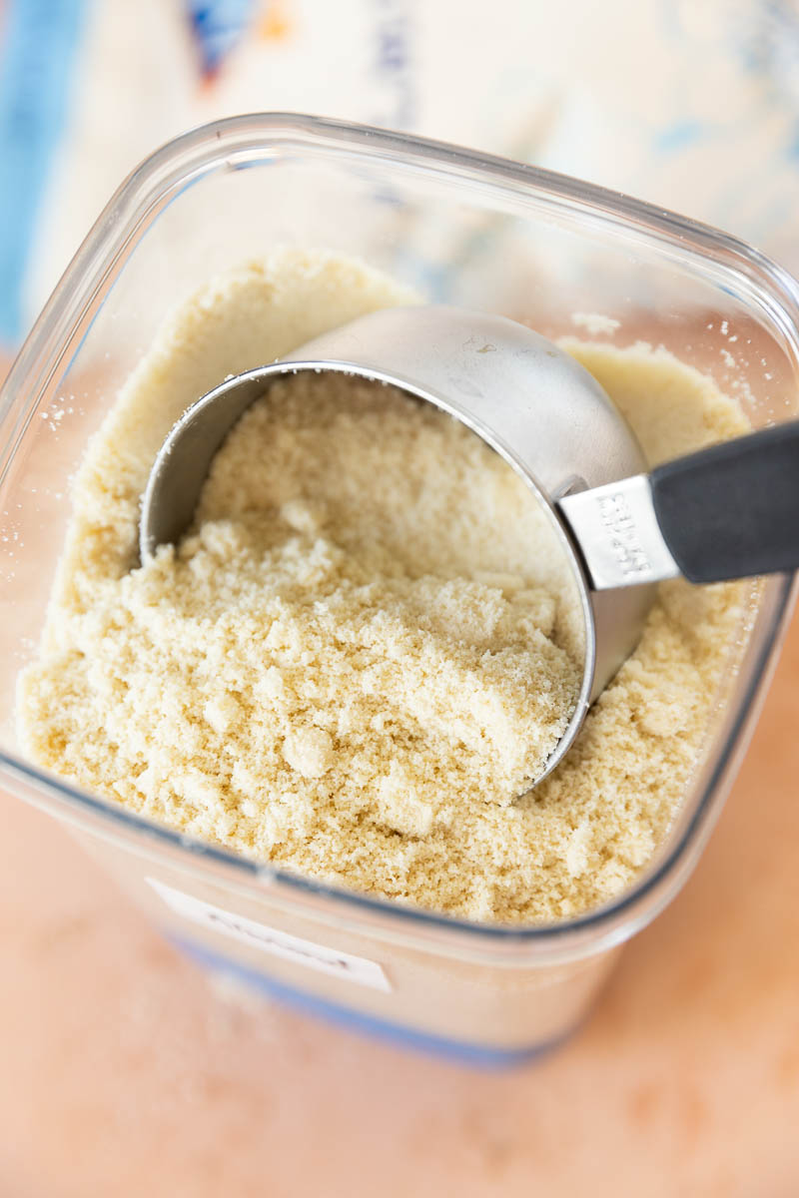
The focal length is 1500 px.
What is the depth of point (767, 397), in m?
0.32
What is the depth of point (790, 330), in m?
0.31
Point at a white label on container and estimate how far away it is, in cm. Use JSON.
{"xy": [272, 938], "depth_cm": 29.5}
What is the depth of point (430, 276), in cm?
37.9
